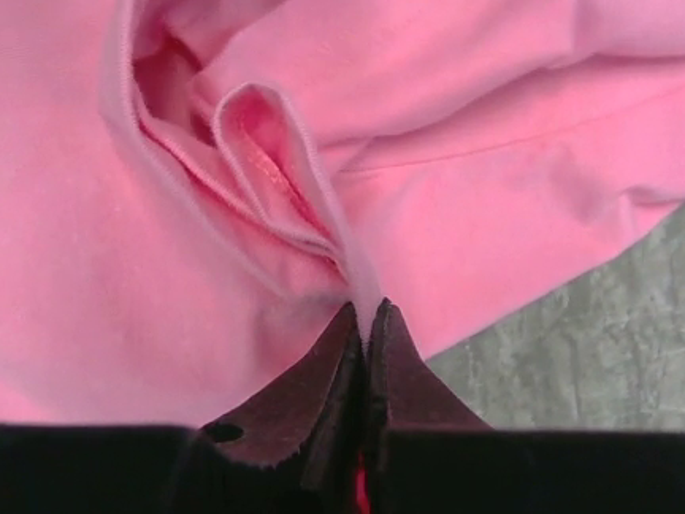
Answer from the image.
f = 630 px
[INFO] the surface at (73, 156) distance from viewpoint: 16.9 centimeters
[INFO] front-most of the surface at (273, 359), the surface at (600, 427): the surface at (273, 359)
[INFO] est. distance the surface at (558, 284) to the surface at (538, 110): 6.1 centimeters
